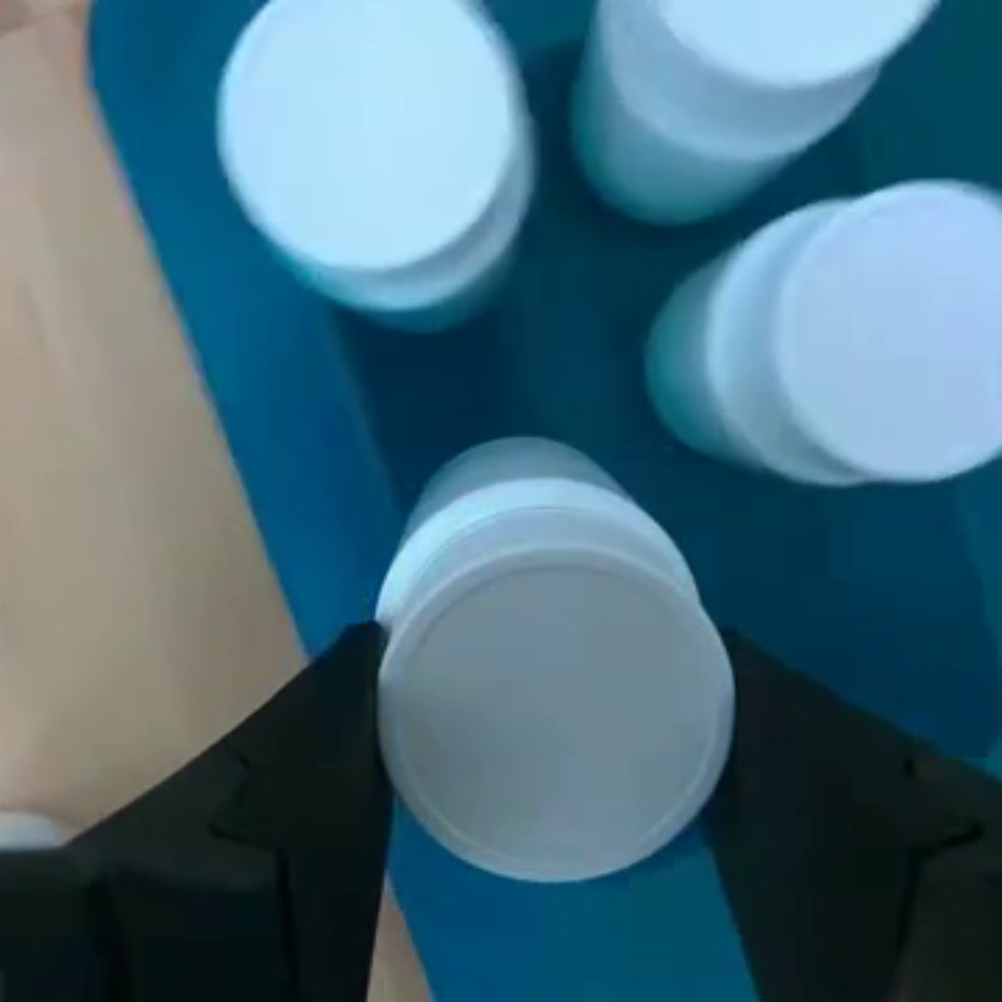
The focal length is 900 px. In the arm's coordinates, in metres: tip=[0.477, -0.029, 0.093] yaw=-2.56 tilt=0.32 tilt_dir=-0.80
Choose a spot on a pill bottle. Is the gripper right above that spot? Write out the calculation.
Pill bottle: pixel (555, 700)
Where the gripper would land: (541, 665)
Error right in the picture ≈ 0.001 m
Error up in the picture ≈ 0.000 m
Picture right, in the arm's axes = (cos(yaw), sin(yaw)) = (cos(-2.56), sin(-2.56)) = (-0.836, -0.549)
Picture up, in the arm's axes = (-sin(yaw), cos(yaw)) = (0.549, -0.836)
Move = error right * picture right + error up * picture up = 0.001 * (-0.836, -0.549) + 0.000 * (0.549, -0.836) = (-0.001, -0.001) m
Target = tip + move = (0.477, -0.029) + (-0.001, -0.001) = (0.476, -0.030) m
Distance to move = sqrt((-0.001)^2 + (-0.001)^2) = 0.001 m
Lined up (within 0.02 m)? 0.001 < 0.02, so yes
